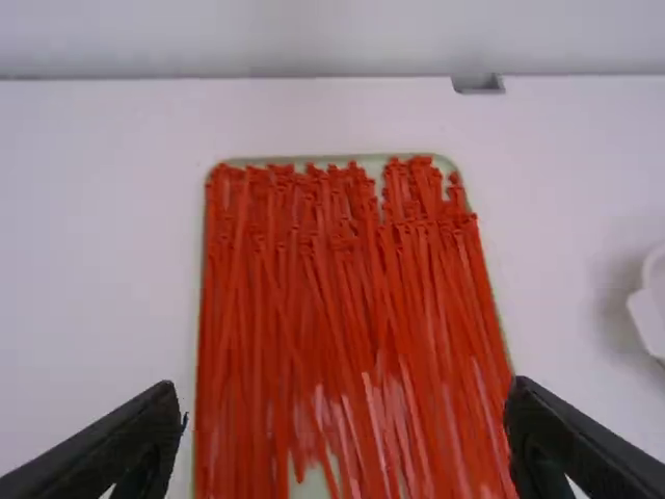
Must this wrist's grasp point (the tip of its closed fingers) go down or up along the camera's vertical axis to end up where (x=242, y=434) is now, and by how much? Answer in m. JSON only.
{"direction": "down", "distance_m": 0.102}

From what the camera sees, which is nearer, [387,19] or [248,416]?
[248,416]

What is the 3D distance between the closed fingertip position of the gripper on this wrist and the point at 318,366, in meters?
0.244

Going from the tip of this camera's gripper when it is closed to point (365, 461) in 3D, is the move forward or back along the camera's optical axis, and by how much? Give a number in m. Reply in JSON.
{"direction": "forward", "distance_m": 0.210}

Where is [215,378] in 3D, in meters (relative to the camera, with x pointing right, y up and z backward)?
(-0.099, -0.099, -0.318)

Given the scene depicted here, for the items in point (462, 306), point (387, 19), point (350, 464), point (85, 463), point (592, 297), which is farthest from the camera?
point (387, 19)

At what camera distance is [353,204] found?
0.399 meters

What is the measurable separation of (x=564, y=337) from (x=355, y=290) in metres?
0.196

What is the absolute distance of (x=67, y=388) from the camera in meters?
0.314

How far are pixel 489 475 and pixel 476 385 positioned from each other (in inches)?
2.62

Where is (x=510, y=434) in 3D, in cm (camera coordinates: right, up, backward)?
(3.9, -4.1, -9.2)

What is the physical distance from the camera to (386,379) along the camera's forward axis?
1.078 ft

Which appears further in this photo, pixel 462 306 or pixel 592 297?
pixel 592 297

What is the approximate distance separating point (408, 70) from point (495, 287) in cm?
30.3

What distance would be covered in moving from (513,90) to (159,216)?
1.443ft

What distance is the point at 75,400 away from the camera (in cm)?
31.1

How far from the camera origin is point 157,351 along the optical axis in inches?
13.06

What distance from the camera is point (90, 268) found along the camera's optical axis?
1.176 feet

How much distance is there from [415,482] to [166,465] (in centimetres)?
26.5

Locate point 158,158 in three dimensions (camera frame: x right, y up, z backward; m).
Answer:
(-0.189, 0.098, -0.416)

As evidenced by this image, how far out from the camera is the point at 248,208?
1.265 feet

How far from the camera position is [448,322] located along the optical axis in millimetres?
354

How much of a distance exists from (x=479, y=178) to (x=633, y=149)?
0.203 m

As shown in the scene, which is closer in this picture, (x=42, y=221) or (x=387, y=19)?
(x=42, y=221)

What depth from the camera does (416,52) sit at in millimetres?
494

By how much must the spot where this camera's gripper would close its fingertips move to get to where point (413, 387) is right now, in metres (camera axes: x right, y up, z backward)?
(0.058, -0.074, -0.234)

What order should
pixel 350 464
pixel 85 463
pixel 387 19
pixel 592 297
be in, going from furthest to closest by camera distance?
pixel 387 19 → pixel 592 297 → pixel 350 464 → pixel 85 463
